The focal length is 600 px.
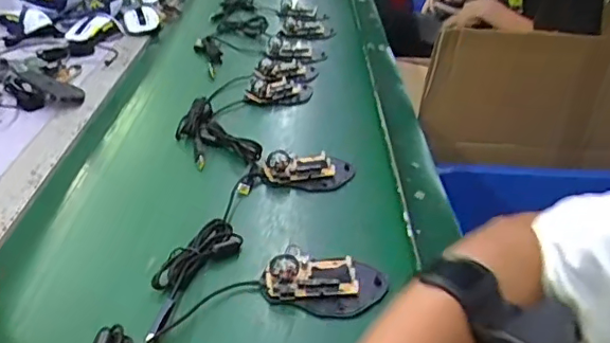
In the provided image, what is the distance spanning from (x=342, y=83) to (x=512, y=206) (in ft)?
1.04

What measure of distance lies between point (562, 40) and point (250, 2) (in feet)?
2.46

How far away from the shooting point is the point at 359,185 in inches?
26.32

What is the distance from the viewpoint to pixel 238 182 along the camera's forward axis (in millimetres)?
664

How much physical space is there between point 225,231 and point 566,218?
0.31 meters

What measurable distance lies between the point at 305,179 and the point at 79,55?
0.52 meters

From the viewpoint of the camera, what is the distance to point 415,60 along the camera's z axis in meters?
1.13

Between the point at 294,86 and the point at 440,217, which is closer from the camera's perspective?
the point at 440,217

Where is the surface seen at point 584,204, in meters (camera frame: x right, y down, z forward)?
(0.182, 0.022, 0.390)

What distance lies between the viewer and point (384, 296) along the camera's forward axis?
20.47 inches

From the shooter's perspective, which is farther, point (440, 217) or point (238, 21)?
point (238, 21)

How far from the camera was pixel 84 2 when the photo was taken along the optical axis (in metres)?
1.17

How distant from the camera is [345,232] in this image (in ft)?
1.95

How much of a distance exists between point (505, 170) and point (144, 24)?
708mm

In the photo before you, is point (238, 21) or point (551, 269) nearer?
point (551, 269)

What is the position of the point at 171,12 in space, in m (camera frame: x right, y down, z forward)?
(-0.271, -0.322, 1.209)

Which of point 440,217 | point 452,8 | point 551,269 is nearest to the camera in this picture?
point 551,269

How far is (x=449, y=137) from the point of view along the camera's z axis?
90.6 cm

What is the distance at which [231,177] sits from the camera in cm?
68.6

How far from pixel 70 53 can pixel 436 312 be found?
840 millimetres

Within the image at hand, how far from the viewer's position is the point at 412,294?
0.35m

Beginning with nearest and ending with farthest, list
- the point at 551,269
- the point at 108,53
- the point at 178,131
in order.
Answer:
1. the point at 551,269
2. the point at 178,131
3. the point at 108,53

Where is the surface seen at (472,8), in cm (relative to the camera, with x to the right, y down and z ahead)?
(34.1, -33.0, 121.3)
